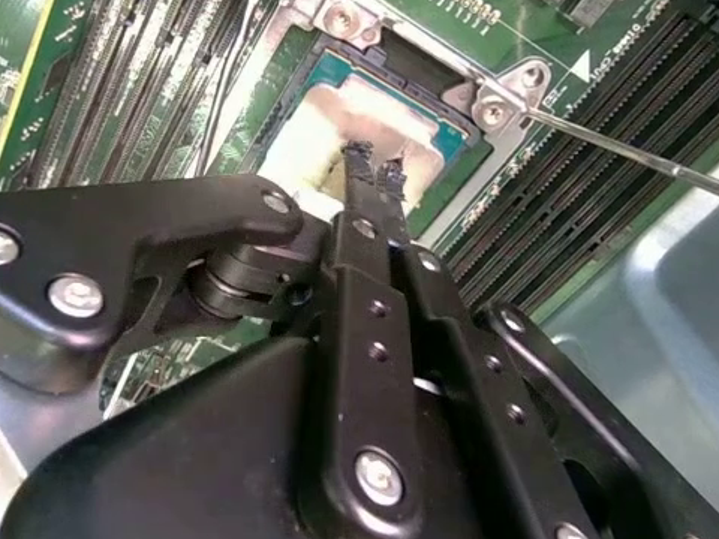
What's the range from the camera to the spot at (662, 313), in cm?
I'd say 17.5 cm.
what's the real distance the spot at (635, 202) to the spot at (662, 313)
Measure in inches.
About 1.3 in apart.
